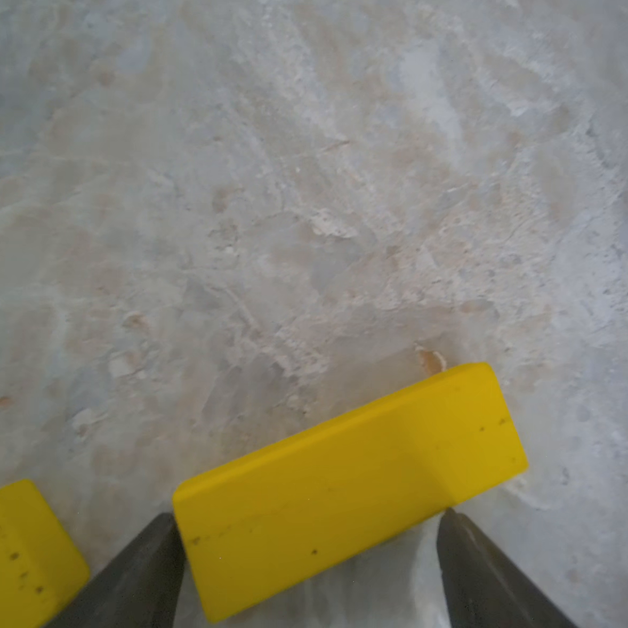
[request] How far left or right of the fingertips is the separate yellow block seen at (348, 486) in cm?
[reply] 0.8 cm to the right
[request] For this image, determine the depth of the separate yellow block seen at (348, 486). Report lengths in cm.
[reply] 8.8 cm
